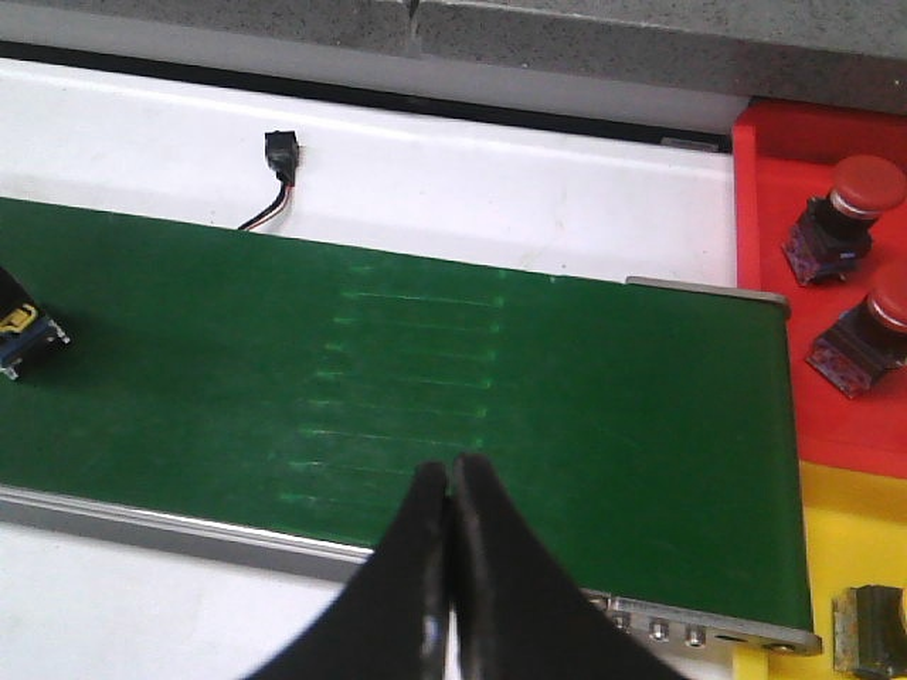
[request] Would you say the yellow tray at column 851, row 517 or the red tray at column 773, row 142 is farther from the gripper's fingertips?
A. the yellow tray
B. the red tray
[reply] B
[request] In terms of the image's left and right, which way does the green belt at column 567, row 384 go to reach the yellow tray at column 851, row 517?
A. right
B. left
[reply] A
[request] Down or up in the picture: which way must the red tray at column 773, row 142 go to end up at the green belt at column 567, row 384?
A. up
B. down
[reply] B
[request] From where the camera sits, is the red tray at column 773, row 142 closer or farther than the green belt at column 567, row 384?
A. closer
B. farther
[reply] B
